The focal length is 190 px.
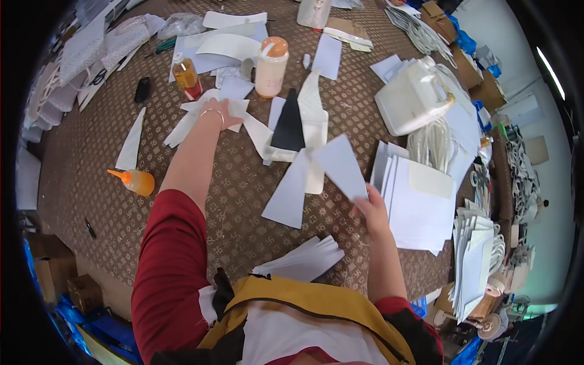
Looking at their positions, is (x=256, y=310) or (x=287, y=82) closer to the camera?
(x=256, y=310)

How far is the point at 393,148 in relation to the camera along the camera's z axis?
1.936ft

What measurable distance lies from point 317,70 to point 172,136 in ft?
1.736

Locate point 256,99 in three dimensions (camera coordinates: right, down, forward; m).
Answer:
(-0.139, -0.250, 0.543)

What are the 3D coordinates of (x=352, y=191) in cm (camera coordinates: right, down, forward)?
(12.9, 3.2, 46.1)

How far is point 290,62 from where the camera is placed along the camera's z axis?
1.992ft

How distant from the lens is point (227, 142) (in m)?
0.502

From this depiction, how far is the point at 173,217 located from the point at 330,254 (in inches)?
15.78

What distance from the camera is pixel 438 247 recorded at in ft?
1.927

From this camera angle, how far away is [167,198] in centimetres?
21.2

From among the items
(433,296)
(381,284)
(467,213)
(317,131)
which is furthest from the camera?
(433,296)

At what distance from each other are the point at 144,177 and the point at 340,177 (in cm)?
51.2

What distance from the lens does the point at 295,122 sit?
551 mm

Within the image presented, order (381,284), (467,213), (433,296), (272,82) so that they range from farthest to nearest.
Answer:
(433,296) > (467,213) > (272,82) > (381,284)

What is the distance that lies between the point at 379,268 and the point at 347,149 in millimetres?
309

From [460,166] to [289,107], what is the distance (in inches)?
33.78

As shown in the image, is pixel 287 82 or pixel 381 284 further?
pixel 287 82

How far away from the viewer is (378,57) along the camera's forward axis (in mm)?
731

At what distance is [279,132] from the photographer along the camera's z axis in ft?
1.730

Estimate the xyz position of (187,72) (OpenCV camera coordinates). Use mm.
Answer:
(-311, -293, 380)

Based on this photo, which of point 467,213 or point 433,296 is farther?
point 433,296

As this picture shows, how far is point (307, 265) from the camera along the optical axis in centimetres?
45.0

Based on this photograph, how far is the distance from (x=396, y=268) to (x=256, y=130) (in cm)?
52.0
